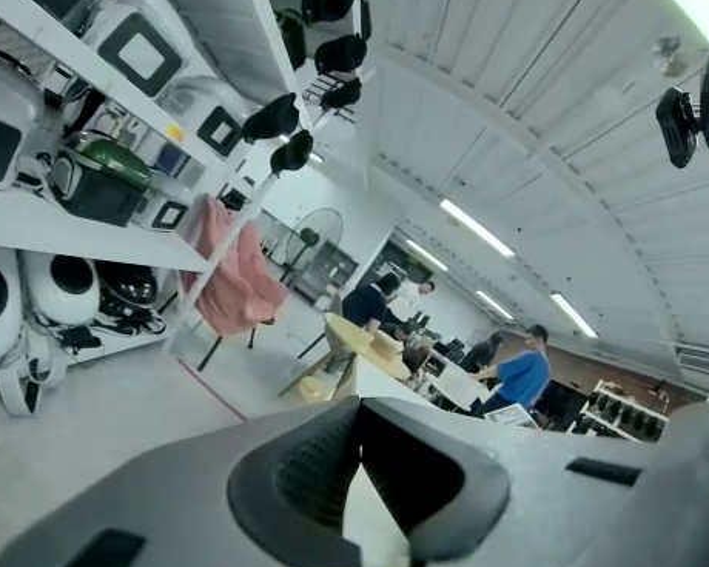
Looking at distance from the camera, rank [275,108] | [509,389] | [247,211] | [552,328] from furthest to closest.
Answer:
[552,328], [509,389], [247,211], [275,108]

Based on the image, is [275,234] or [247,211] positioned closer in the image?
[247,211]

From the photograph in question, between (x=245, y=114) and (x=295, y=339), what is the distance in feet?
7.259

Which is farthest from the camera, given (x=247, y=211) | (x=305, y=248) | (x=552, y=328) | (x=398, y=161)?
(x=552, y=328)

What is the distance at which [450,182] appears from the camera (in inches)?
120.67

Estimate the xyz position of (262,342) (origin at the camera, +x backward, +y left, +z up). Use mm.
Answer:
(-2025, 848, -549)

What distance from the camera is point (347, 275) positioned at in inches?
175.09

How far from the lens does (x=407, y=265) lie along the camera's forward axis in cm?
474.5

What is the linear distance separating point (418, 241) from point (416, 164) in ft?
5.613

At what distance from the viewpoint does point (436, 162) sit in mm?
2875

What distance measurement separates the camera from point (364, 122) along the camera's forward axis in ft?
8.609

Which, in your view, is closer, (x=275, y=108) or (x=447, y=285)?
(x=275, y=108)

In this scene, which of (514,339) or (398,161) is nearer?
(398,161)

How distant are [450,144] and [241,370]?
3.108 metres

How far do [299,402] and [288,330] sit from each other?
4.007 ft

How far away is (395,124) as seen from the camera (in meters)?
2.673

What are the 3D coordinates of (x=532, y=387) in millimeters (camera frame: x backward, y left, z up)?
(-1655, -1580, -924)

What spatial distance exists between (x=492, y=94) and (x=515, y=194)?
1.283 meters

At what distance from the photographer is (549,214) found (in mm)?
2183

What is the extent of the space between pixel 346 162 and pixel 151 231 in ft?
14.179

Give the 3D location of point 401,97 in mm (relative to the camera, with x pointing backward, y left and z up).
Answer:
(-2183, -528, 2101)

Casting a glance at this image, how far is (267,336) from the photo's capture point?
2200 millimetres

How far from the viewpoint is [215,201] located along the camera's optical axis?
1.302 m
